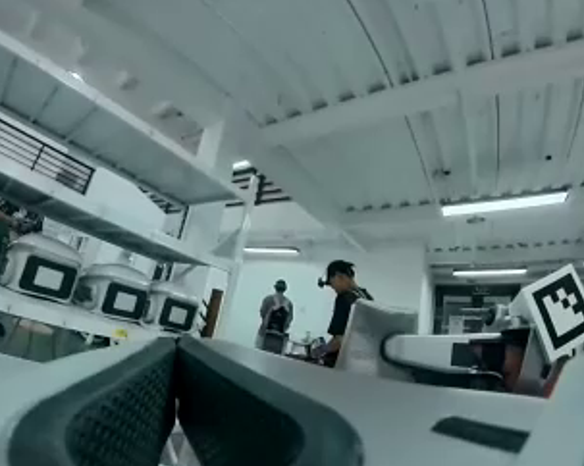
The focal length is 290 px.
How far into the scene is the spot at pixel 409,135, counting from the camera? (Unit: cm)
~270.6 cm.
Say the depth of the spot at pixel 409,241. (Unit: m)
~5.135 m.
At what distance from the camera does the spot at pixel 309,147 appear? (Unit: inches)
~120.1 in.
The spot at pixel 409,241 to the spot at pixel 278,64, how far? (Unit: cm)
~396.6 cm.
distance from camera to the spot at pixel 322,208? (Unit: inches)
~159.9 in.
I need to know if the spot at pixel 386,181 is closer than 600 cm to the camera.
Yes.
